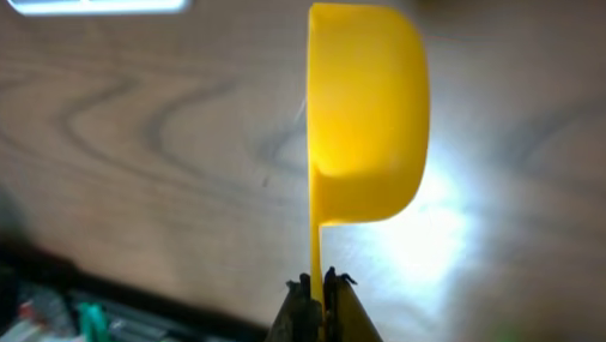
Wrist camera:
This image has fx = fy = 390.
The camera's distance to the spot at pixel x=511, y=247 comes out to 21.3 centimeters.
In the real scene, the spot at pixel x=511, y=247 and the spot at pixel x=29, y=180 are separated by 41.3 centimeters, point to point.
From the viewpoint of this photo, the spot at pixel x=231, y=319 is 33.6 centimeters away.
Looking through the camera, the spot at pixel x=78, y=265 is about 40.1 centimeters away.
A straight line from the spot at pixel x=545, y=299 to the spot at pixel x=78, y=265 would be 41.3 centimeters long.
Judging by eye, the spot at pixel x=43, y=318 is 41.3 centimeters from the camera.
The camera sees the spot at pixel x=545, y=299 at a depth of 21.7 centimeters.
